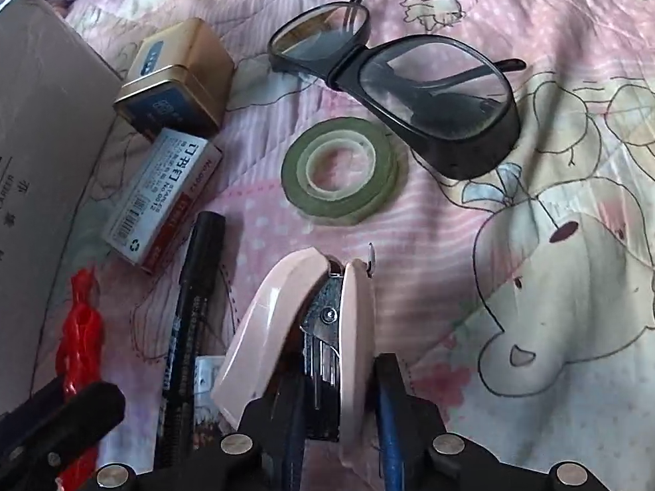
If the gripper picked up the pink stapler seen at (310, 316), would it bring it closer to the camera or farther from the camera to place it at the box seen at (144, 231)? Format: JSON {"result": "farther"}
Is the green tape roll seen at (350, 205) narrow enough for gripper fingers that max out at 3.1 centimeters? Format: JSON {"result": false}
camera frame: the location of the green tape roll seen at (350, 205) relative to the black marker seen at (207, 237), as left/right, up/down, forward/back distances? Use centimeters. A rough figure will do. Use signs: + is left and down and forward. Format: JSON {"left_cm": -6, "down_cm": -1, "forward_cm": -1}
